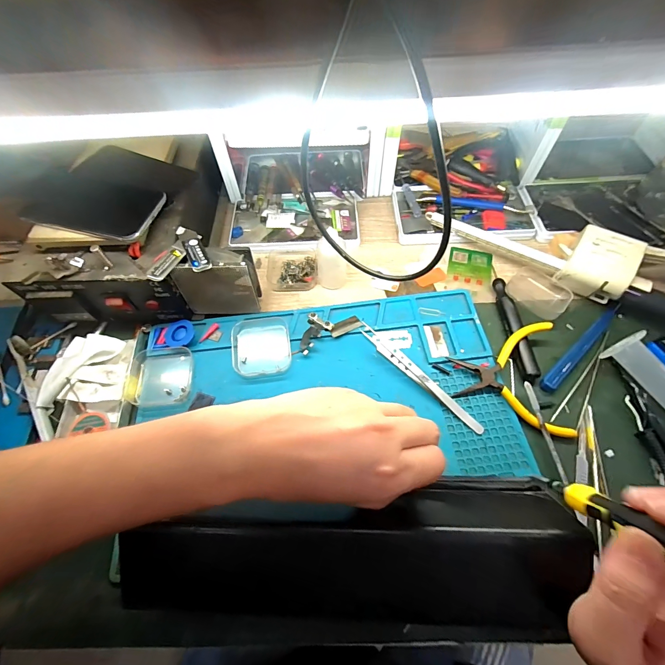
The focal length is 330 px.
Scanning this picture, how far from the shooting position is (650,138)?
522 mm

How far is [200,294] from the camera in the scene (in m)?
0.362

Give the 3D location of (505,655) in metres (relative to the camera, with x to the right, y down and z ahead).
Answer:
(0.223, 0.418, 0.435)

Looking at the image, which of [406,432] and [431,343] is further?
[431,343]

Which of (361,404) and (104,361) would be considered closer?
(361,404)

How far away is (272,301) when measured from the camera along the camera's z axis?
0.413 m

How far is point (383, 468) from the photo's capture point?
0.184 m

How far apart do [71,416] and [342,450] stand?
310mm

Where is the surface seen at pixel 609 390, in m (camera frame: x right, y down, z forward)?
(0.279, 0.058, 0.345)

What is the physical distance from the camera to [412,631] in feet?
0.824

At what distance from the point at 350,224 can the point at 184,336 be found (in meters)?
0.261

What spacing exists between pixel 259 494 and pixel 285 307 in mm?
259

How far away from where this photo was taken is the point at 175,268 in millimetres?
321

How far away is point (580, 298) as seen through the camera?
402 millimetres

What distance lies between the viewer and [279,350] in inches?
14.35

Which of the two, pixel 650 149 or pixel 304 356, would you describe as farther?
pixel 650 149

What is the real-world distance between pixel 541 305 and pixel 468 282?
8.7 cm

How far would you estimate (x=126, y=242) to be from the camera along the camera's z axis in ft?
1.041

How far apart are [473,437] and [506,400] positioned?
0.170 feet

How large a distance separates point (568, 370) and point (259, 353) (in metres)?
0.324

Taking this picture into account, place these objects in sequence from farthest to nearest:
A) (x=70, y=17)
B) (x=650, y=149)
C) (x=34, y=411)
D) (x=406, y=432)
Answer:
(x=650, y=149) → (x=70, y=17) → (x=34, y=411) → (x=406, y=432)

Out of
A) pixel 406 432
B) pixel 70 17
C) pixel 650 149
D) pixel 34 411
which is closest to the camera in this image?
pixel 406 432

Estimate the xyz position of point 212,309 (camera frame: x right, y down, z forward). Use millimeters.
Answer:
(-143, -27, 387)
